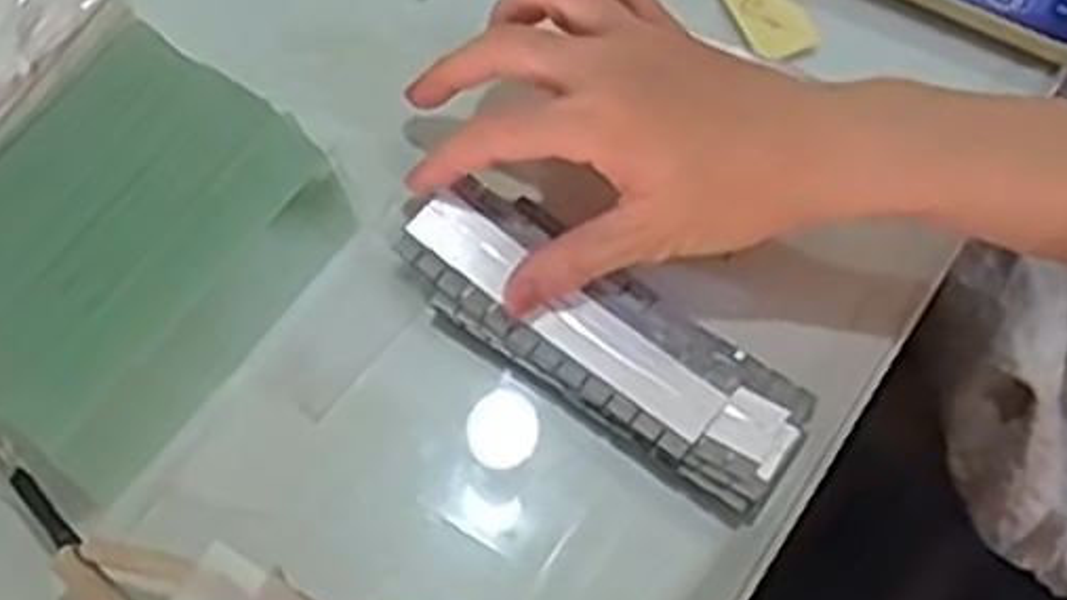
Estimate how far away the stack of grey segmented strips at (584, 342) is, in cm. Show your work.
Edges: (408, 207), (788, 468)
Physical span ≈ 16.3 cm
Span in pixels = sqrt((788 - 408)^2 + (468 - 207)^2) = 461 px
Focal length ≈ 1420 px
Distance = focal length * physical span / span in pixels = 1420 * 16.3 / 461 = 50.2 cm
